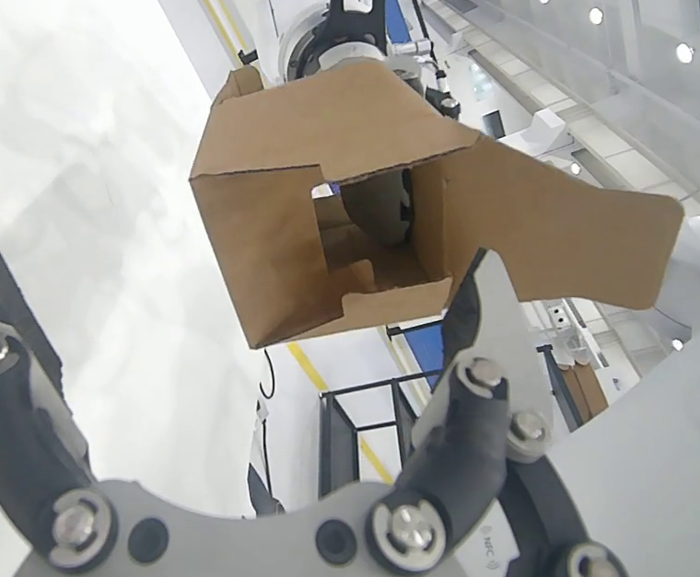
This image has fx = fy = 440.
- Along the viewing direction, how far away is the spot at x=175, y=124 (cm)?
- Maybe 49 cm.
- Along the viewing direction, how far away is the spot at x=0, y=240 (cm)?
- Maybe 23 cm.
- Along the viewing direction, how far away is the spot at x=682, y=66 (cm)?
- Maybe 467 cm.
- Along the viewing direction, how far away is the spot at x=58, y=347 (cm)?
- Maybe 26 cm.
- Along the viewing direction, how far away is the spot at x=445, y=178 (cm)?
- Maybe 15 cm.
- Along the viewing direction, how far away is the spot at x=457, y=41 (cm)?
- Maybe 595 cm.
